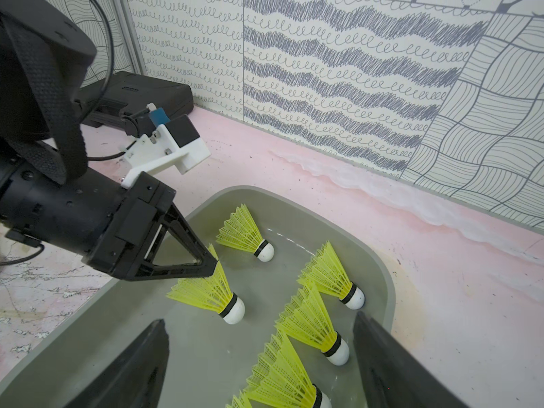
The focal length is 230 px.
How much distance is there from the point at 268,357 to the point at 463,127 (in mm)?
468

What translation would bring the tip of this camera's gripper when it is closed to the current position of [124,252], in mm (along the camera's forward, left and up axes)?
(56, 97, 18)

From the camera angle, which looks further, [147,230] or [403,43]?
[403,43]

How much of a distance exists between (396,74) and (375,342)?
1.507 ft

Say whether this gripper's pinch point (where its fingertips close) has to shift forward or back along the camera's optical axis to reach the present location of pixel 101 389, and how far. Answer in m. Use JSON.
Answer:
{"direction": "back", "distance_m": 0.036}

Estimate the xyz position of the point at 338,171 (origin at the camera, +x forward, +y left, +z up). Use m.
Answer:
(0.492, -0.139, 0.065)

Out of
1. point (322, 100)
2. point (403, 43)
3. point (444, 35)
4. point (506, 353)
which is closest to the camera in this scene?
point (506, 353)

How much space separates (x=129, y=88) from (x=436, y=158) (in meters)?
0.699

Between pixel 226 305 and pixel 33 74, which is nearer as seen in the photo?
pixel 33 74

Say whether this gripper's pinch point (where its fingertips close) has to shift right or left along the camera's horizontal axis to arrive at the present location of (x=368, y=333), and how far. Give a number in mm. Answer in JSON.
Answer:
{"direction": "right", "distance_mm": 40}

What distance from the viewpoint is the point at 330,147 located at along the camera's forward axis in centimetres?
55.4

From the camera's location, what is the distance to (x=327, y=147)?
1.828 feet

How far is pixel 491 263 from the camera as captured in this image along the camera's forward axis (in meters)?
0.373

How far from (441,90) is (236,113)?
1.489 feet

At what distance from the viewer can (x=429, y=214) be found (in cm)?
43.1

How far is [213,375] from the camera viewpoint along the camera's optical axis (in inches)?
9.42

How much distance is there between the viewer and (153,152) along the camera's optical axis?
0.672 ft

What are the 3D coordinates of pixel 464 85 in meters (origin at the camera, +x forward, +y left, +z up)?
(0.383, -0.310, 0.179)

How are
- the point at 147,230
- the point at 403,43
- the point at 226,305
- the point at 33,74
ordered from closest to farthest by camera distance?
the point at 33,74 → the point at 147,230 → the point at 226,305 → the point at 403,43

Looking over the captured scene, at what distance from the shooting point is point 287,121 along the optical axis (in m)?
0.571

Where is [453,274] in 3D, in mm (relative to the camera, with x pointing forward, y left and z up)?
(353, -265, -96)

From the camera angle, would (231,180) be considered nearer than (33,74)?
No

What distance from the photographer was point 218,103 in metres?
0.644

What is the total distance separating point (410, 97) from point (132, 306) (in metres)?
0.532

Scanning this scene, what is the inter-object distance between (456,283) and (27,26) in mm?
483

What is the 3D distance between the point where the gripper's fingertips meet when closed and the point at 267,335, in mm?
198

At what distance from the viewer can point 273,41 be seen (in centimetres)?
47.9
